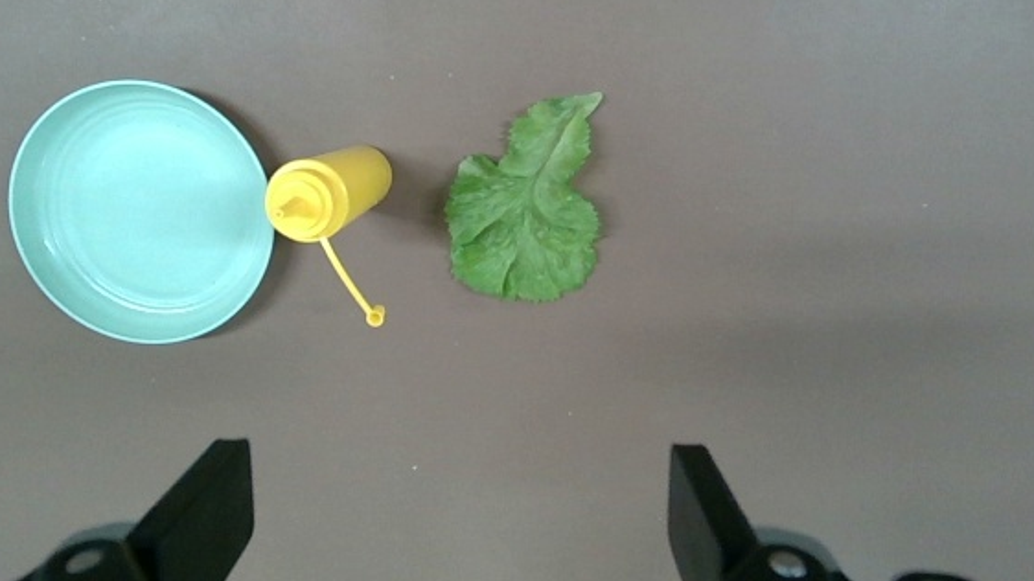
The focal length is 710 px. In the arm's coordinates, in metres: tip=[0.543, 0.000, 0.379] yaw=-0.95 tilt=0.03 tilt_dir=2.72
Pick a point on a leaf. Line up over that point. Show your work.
Leaf: pixel (523, 230)
Going straight down, the gripper lands at: (509, 215)
Offset right in the picture ≈ 0.010 m
Offset up in the picture ≈ -0.012 m
Picture right, in the arm's axes = (cos(yaw), sin(yaw)) = (cos(-0.95), sin(-0.95)) = (0.582, -0.813)
Picture up, in the arm's axes = (-sin(yaw), cos(yaw)) = (0.813, 0.582)
Move = offset right · picture right + offset up · picture up = 0.010 · (0.582, -0.813) + (-0.012) · (0.813, 0.582) = (-0.004, -0.015) m
New position = tip + move = (0.543, 0.000) + (-0.004, -0.015) = (0.539, -0.015) m
Length of the move = √((-0.004)² + (-0.015)²) = 0.016 m
Lined up already (within 0.02 m)? 0.016 < 0.02, so yes
